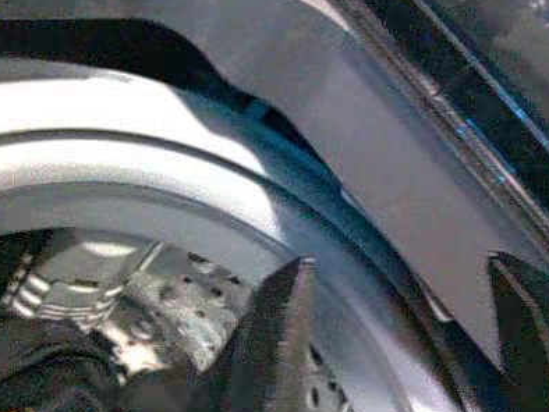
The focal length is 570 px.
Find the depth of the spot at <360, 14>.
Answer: It's 11.1 inches away.
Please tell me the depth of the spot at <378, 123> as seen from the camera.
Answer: Its depth is about 11.3 inches.
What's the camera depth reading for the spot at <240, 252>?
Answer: Approximately 15.5 inches.
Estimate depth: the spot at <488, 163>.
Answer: About 10.3 inches.
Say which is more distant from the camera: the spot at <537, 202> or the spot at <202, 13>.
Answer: I'd go with the spot at <202, 13>.
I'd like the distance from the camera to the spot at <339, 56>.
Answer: The depth is 11.3 inches.
